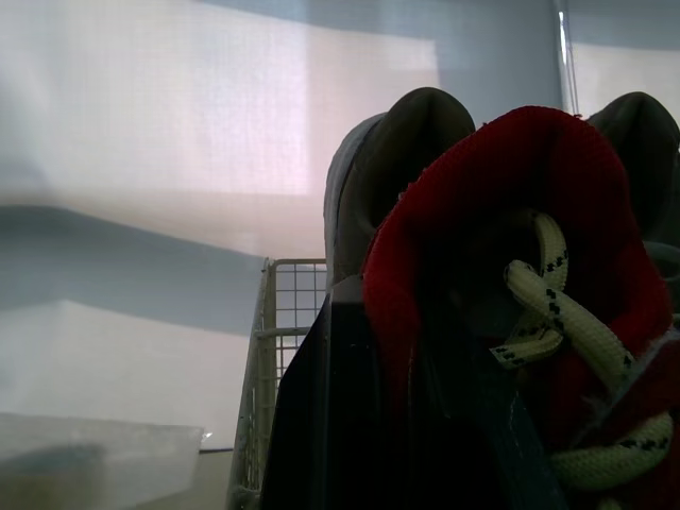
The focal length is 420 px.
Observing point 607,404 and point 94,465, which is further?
point 94,465

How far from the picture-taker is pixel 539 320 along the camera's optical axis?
0.241 feet

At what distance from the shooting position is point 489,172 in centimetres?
7.5

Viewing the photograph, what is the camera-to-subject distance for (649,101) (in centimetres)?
17.9

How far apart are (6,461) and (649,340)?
0.56m

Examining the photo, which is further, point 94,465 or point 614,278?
point 94,465

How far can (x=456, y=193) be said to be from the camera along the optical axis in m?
0.08

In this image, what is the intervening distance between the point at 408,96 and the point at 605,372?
0.352ft

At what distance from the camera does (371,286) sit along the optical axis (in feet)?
0.23

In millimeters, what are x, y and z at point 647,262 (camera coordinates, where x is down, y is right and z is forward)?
(2, 53, 72)

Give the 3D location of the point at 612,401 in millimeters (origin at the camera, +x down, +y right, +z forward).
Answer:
(23, 41, 63)

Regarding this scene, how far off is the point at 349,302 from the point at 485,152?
35 mm

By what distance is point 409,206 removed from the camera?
77mm

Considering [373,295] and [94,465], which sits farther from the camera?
[94,465]

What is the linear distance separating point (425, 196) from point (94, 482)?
51.1 centimetres

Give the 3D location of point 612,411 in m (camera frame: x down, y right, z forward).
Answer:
(0.024, 0.041, 0.063)

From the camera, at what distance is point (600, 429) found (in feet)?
0.21

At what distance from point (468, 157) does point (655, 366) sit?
0.142ft

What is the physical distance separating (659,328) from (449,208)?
38 millimetres

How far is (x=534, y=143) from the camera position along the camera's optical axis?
72 mm

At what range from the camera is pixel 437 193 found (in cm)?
7.6
